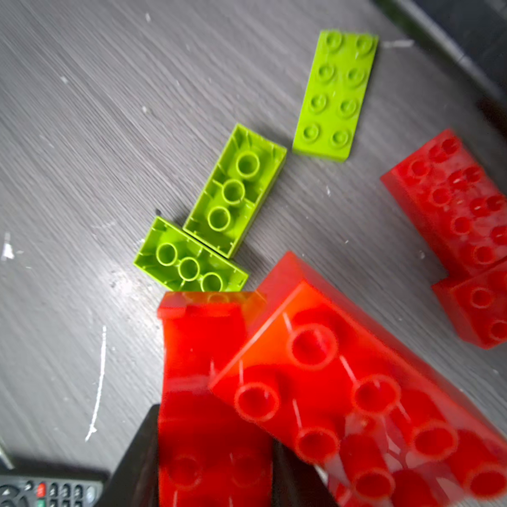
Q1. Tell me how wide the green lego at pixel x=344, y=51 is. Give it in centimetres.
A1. approximately 3.1cm

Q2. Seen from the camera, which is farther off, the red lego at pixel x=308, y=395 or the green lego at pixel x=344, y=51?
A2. the green lego

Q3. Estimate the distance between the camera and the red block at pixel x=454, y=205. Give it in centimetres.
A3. approximately 14.1cm

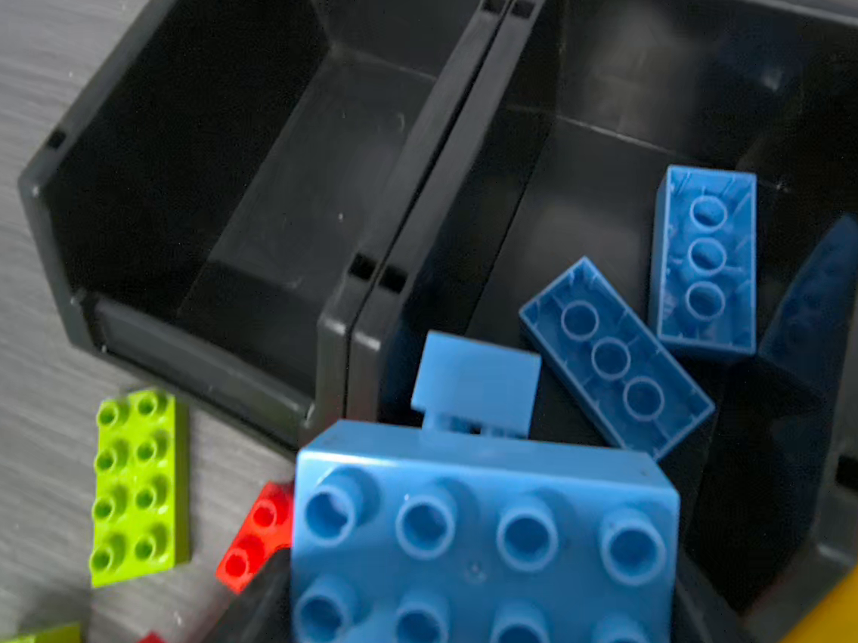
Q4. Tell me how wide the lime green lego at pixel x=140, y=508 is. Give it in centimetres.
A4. approximately 3.4cm

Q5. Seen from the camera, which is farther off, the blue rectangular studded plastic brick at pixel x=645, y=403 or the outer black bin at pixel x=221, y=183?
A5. the outer black bin

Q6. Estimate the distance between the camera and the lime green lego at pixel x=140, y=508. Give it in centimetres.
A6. approximately 18.6cm

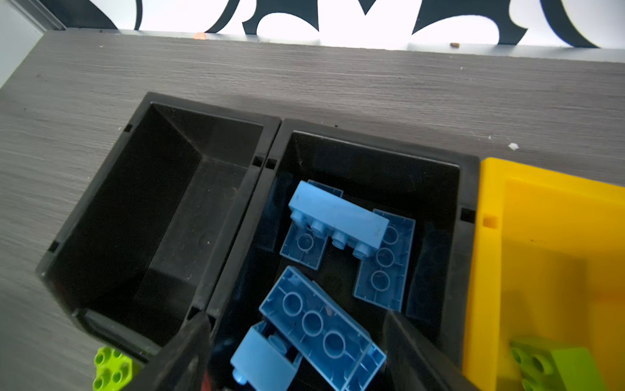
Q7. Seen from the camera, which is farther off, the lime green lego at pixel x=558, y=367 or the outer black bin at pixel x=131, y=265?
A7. the outer black bin

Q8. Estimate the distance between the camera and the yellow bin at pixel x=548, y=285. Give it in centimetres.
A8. approximately 15.8cm

